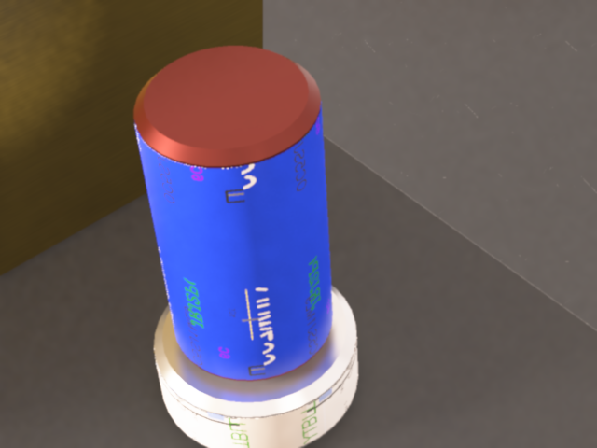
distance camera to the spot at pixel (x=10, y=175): 56 centimetres
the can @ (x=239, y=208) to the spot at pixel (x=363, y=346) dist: 15 centimetres
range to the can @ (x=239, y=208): 43 centimetres
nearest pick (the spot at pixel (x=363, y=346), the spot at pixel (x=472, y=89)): the spot at pixel (x=363, y=346)
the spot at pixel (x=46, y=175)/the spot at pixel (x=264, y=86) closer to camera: the spot at pixel (x=264, y=86)
